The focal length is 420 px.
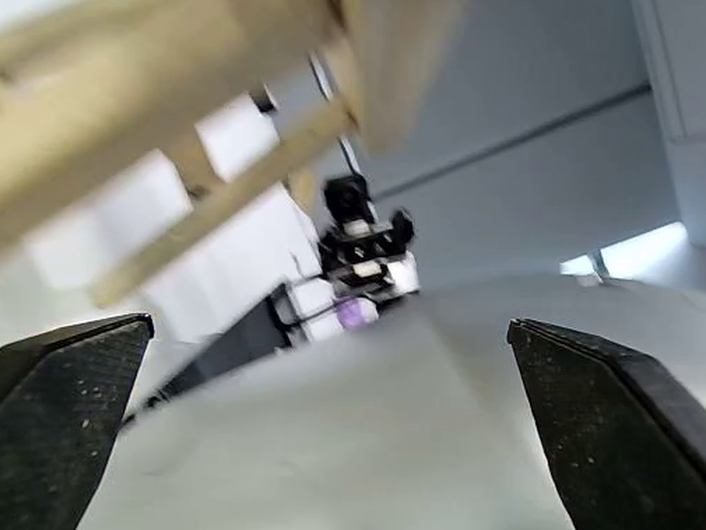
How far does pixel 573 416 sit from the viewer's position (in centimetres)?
7.5

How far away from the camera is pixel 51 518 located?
0.201 feet

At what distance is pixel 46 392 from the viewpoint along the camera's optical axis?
0.207 ft

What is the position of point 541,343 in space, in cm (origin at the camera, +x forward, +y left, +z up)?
(8.8, -3.9, -1.6)

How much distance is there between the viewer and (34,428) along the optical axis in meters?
0.059

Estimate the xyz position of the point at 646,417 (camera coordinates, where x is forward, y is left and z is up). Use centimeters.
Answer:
(5.8, -4.0, -2.1)

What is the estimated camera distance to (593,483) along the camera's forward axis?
0.067 m

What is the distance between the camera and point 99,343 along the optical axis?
79 millimetres

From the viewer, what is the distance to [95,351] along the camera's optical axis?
0.077 m

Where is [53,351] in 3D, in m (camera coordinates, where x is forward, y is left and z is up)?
(0.065, 0.047, -0.014)

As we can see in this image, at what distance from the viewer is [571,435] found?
0.244 ft

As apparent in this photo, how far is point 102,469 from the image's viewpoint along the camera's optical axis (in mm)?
77
